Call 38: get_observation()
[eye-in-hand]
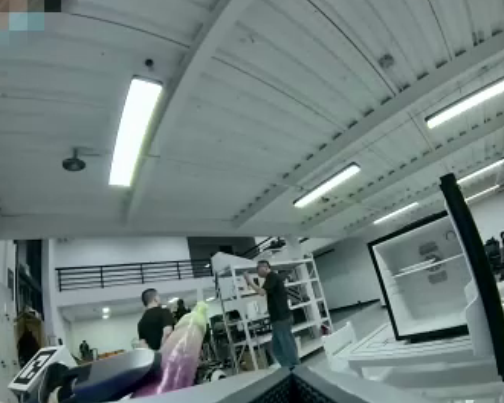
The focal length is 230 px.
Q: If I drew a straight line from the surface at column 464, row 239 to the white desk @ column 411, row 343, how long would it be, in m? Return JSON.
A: {"answer_m": 0.7}
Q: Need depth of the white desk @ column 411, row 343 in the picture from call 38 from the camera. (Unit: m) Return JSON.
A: {"answer_m": 0.7}
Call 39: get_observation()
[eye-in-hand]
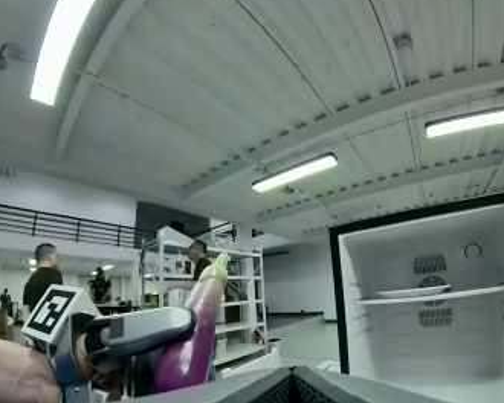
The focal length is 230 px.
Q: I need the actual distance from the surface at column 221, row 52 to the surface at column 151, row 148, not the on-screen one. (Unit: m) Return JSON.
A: {"answer_m": 1.6}
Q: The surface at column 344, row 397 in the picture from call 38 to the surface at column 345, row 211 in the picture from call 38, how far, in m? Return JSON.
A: {"answer_m": 5.2}
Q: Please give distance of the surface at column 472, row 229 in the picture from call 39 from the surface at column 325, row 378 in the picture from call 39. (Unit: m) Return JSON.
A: {"answer_m": 0.6}
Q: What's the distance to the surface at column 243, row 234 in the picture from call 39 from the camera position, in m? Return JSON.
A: {"answer_m": 4.8}
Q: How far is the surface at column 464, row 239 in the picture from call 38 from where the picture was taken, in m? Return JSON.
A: {"answer_m": 0.3}
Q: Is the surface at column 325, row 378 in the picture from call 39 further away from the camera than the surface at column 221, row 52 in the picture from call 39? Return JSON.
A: {"answer": false}
